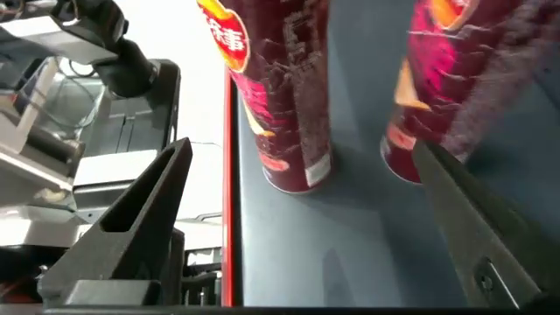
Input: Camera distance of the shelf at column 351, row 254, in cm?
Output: 23.3 cm
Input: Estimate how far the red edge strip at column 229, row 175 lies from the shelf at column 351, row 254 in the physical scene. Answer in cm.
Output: 13.4 cm
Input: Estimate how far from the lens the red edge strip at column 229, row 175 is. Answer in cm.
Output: 28.4 cm
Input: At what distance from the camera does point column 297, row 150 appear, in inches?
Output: 7.5 in
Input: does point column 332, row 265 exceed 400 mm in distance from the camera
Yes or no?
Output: no
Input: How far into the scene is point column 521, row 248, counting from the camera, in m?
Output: 0.071 m
